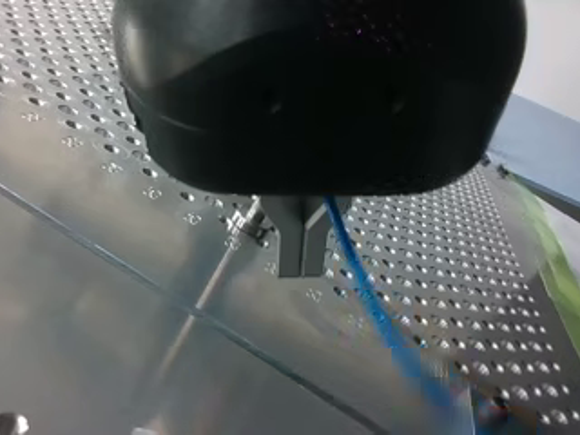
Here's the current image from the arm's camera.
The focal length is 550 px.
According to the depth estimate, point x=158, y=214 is 8.5 inches from the camera.
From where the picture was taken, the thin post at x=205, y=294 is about 7.4 inches away.
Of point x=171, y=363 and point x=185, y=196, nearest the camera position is point x=171, y=363.
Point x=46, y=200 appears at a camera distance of 7.3 inches.
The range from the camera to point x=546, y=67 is 52.3 inches.
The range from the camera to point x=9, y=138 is 8.1 inches.
